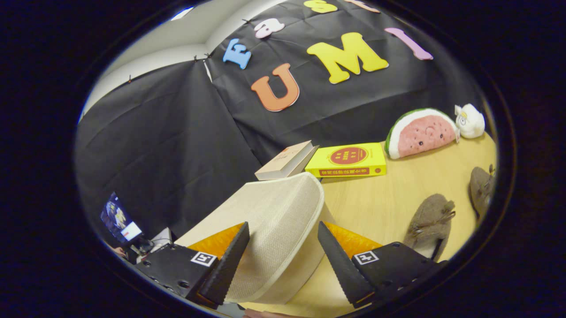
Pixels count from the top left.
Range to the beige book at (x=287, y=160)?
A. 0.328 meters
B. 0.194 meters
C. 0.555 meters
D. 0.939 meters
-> C. 0.555 meters
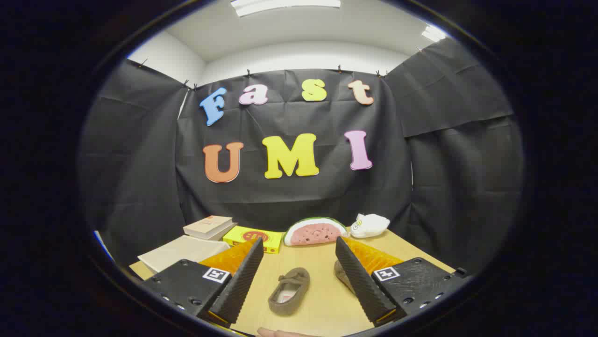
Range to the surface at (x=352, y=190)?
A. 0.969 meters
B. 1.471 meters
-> A. 0.969 meters
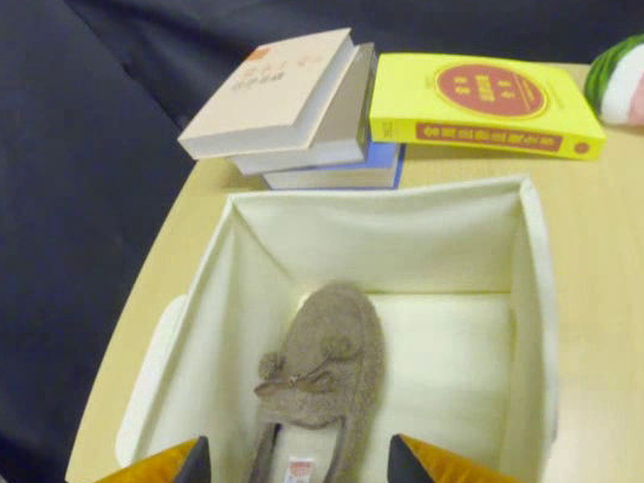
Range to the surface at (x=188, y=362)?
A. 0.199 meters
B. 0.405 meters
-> A. 0.199 meters
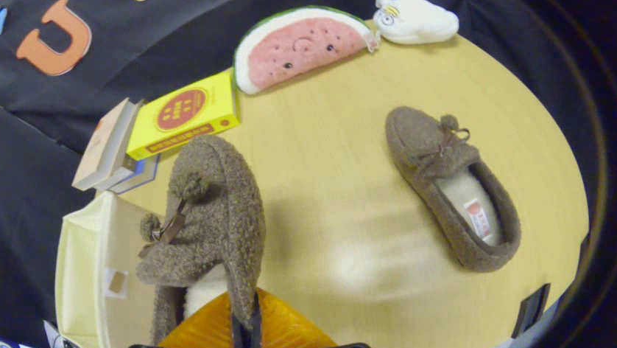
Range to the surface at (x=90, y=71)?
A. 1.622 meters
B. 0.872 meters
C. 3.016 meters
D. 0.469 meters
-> D. 0.469 meters
